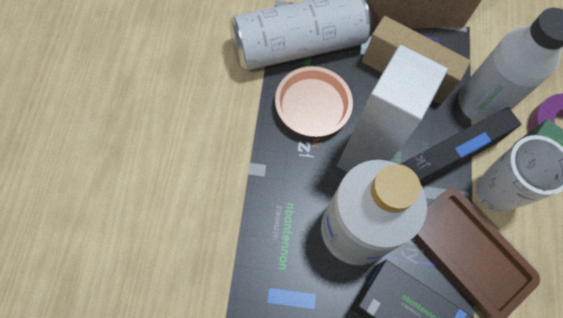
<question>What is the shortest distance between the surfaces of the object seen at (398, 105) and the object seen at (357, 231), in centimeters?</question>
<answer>Approx. 1.1 cm</answer>
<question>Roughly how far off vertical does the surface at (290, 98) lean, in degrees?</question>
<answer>Approx. 90°</answer>
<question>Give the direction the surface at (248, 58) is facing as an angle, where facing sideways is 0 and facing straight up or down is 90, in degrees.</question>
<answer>Approx. 21°</answer>
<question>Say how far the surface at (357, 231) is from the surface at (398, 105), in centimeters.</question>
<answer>Approx. 9.3 cm</answer>
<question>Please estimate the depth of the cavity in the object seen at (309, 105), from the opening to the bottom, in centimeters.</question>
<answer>Approx. 1.2 cm</answer>
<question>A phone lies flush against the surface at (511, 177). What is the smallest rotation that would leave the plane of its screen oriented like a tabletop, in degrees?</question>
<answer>Approx. 90°</answer>
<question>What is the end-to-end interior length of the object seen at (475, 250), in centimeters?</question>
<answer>Approx. 9.7 cm</answer>
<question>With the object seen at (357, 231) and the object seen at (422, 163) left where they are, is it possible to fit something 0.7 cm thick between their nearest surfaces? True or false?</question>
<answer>True</answer>
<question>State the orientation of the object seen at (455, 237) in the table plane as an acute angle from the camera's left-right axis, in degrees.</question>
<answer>Approx. 50°</answer>
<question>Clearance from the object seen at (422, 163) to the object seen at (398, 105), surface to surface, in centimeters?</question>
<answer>Approx. 0.8 cm</answer>
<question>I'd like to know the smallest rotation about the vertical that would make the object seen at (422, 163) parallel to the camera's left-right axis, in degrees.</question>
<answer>Approx. 29°</answer>
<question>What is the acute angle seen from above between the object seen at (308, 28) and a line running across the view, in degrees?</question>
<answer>Approx. 16°</answer>
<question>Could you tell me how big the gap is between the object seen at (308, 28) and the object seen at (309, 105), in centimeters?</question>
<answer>Approx. 1.1 cm</answer>
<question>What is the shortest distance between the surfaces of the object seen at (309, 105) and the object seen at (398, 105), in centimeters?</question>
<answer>Approx. 1.2 cm</answer>
